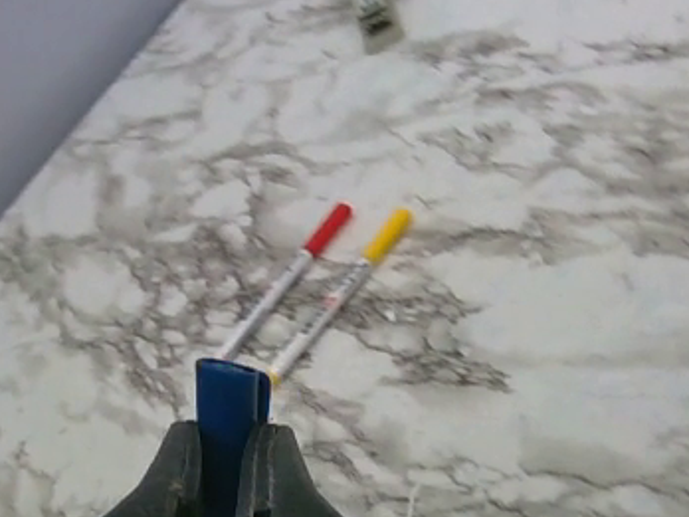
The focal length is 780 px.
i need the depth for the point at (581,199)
18.2 in

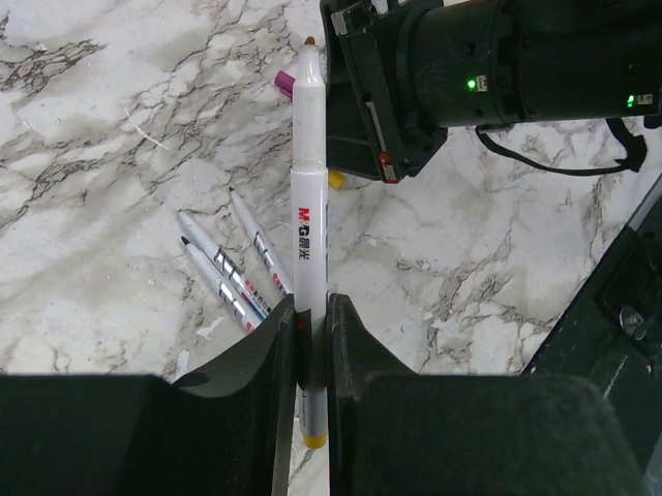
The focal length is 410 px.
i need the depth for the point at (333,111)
9.5 in

